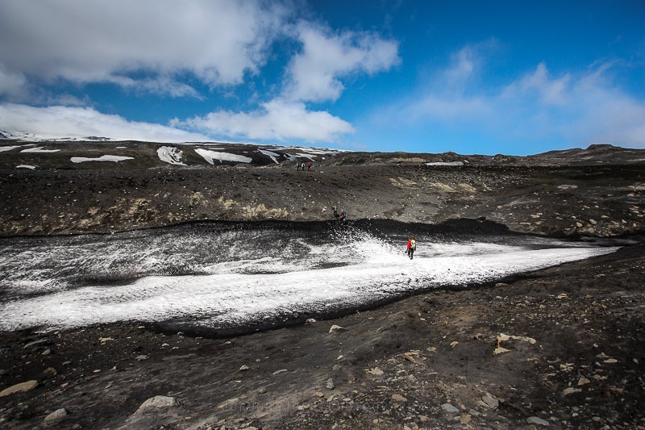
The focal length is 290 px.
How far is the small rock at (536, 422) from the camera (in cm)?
506.6
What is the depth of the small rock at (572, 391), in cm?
564.5
